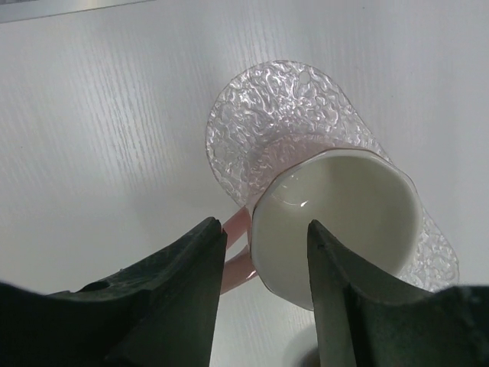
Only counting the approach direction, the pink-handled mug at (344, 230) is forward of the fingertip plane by 2.5 cm.
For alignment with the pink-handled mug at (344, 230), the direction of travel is right.
